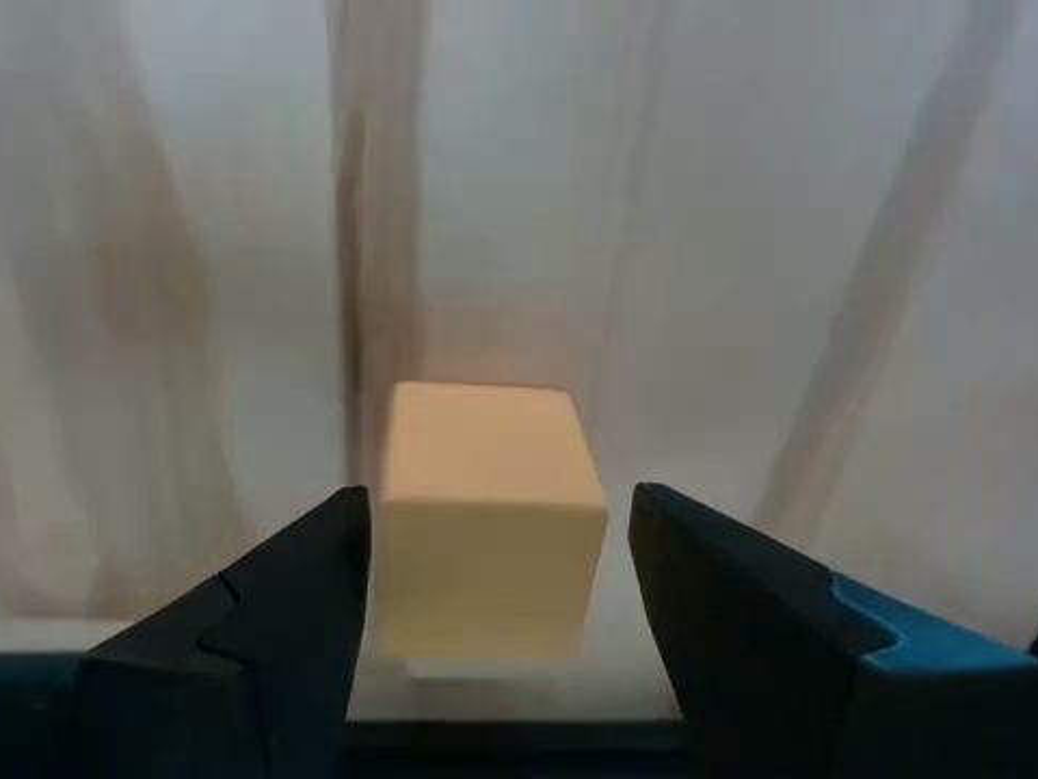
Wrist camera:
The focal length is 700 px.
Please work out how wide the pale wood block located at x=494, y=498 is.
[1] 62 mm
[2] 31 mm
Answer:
2
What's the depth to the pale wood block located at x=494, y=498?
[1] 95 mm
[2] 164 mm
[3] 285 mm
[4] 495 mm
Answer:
1
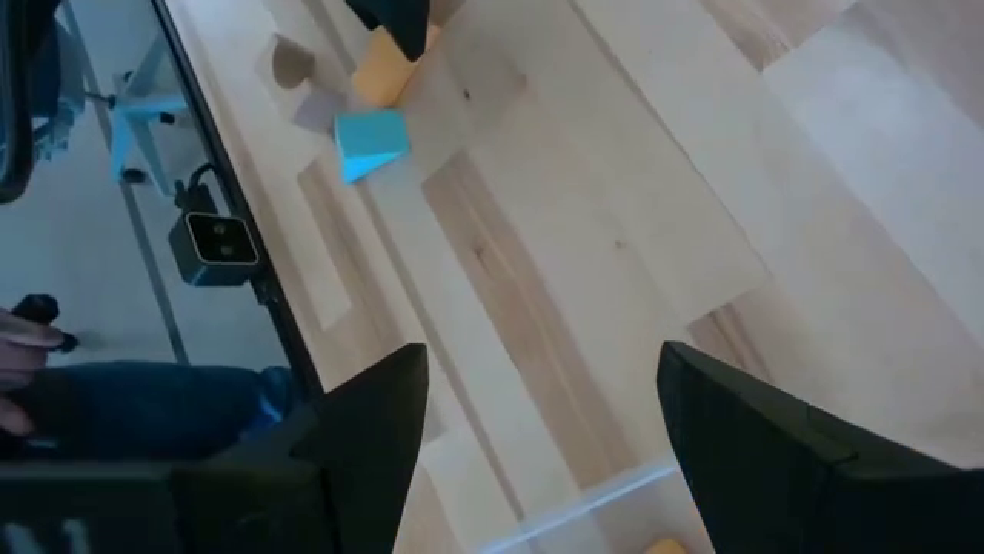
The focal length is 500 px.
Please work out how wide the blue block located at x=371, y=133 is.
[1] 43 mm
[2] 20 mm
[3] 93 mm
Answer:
1
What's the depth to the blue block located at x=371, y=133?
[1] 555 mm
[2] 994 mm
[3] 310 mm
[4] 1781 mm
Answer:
3
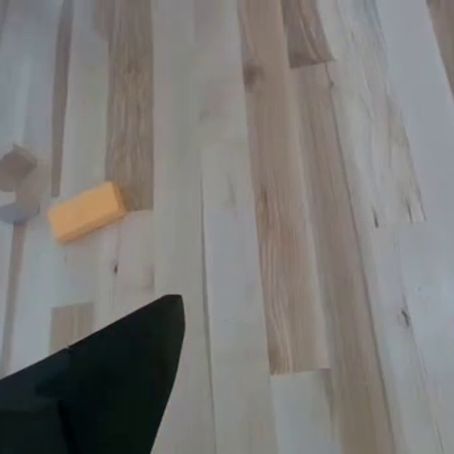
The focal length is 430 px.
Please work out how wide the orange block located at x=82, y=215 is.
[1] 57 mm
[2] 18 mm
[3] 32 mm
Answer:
3
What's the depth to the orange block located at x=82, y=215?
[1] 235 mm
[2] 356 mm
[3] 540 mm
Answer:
2
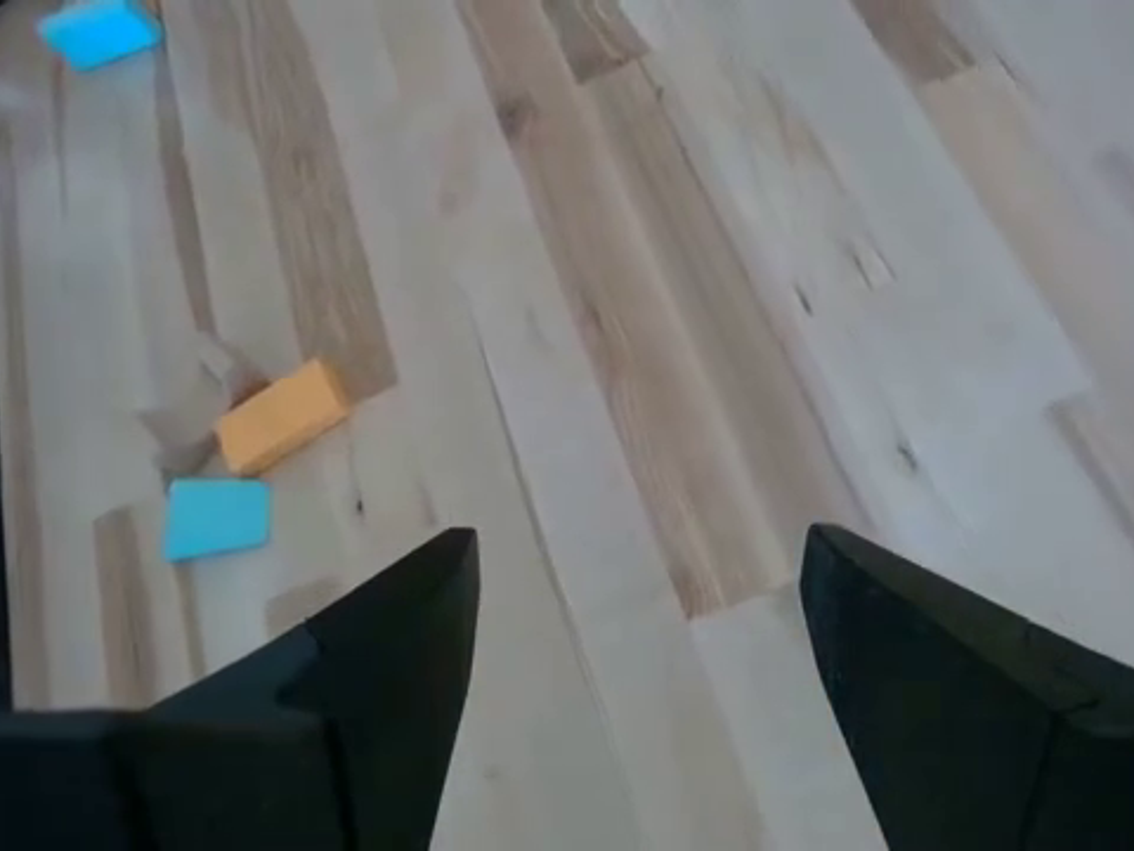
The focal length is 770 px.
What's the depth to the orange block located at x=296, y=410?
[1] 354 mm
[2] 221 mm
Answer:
1
